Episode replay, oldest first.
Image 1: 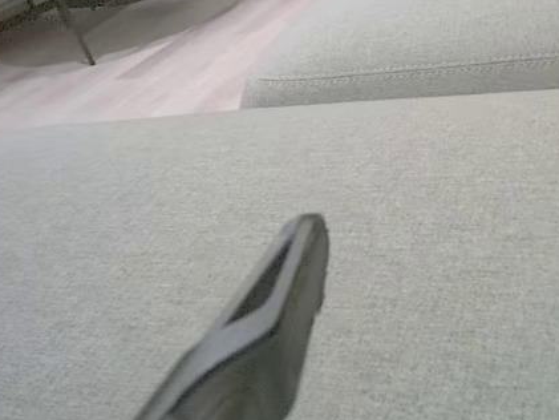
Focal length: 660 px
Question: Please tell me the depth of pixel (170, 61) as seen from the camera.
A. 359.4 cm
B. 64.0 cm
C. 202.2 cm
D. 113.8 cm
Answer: C

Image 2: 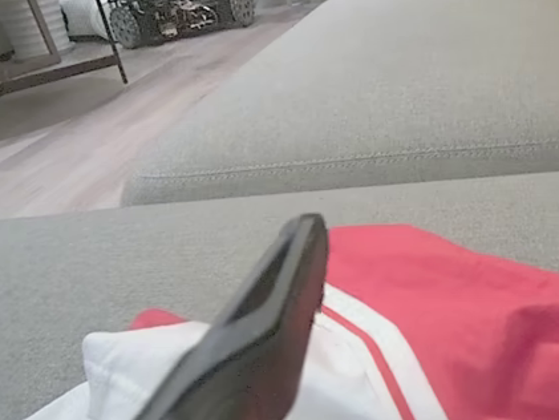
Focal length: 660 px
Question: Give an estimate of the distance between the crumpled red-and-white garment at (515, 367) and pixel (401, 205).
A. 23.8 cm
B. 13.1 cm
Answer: A

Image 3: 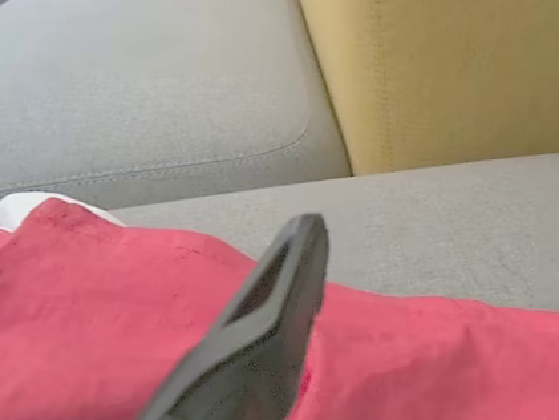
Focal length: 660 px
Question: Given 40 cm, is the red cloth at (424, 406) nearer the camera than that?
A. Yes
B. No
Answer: A

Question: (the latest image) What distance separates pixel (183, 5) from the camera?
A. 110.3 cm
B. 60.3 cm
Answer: A

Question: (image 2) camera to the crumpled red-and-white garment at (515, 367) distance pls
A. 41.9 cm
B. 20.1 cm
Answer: B

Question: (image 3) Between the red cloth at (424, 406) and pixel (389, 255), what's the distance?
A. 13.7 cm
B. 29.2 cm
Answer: A

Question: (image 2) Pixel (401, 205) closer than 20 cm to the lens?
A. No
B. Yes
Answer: A

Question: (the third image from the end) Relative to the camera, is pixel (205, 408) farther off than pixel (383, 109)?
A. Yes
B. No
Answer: B

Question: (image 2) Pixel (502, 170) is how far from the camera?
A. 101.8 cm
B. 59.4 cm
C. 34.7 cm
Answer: B

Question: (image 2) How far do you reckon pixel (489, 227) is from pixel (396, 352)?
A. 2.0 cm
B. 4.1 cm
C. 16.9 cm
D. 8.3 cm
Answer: C

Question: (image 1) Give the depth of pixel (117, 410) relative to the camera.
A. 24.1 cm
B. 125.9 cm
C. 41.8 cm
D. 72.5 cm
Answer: A

